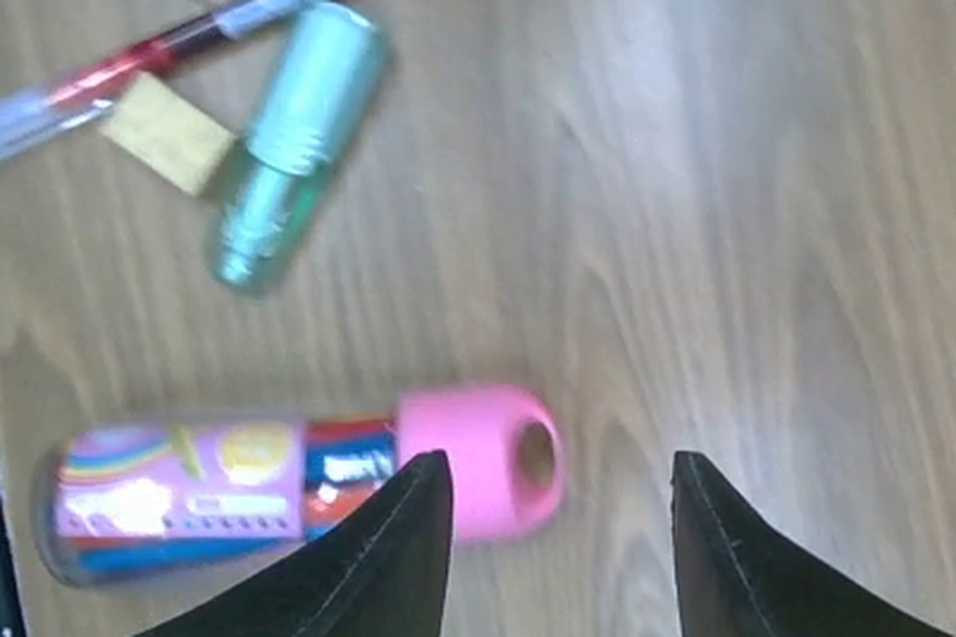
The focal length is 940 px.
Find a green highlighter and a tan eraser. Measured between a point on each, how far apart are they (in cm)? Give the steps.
Green highlighter: at (282, 165), depth ~ 26.3 cm
Tan eraser: at (153, 120), depth ~ 26.3 cm
Gap in the image plane ~ 3.9 cm
Depth gap = 26.3 - 26.3 = 0.0 cm
Distance = sqrt(gap in the image plane**2 + depth gap**2) = sqrt(3.9**2 + 0.0**2) = 3.9 cm
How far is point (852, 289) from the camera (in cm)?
28.1
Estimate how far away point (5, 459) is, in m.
0.277
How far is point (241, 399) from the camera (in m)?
0.278
